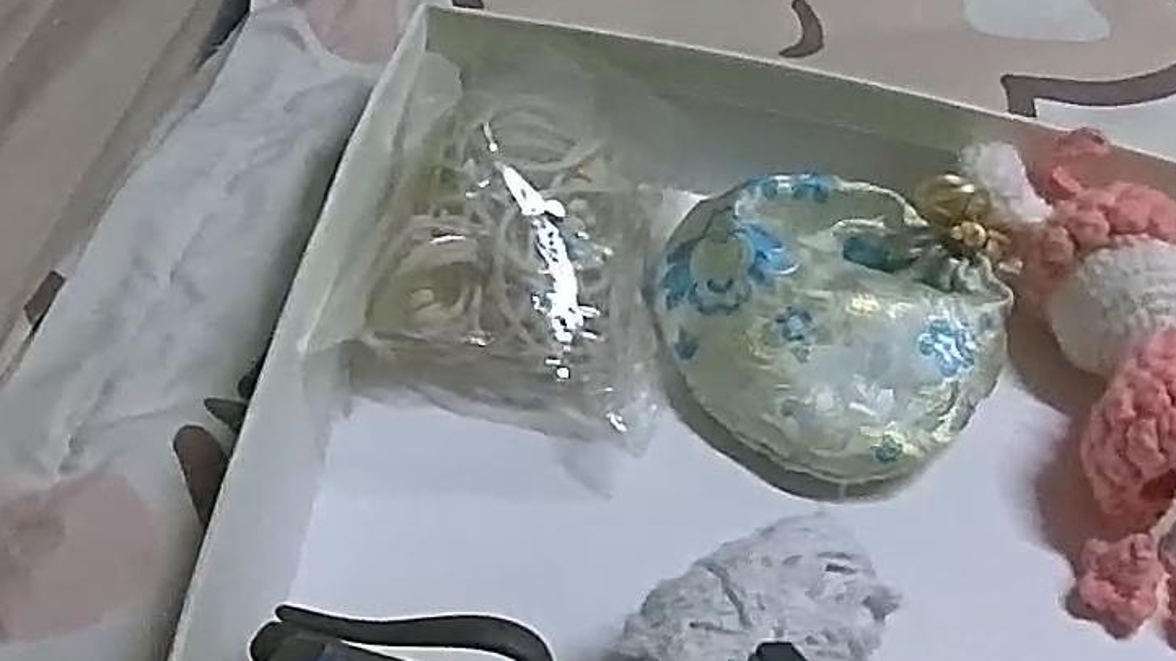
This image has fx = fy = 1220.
To place the floral pouch at the shallow white box located at (285, 372), the robot would have to move it horizontally to the left in the image.
Moving the floral pouch over to the pink crochet doll requires a horizontal shift in the frame to the right.
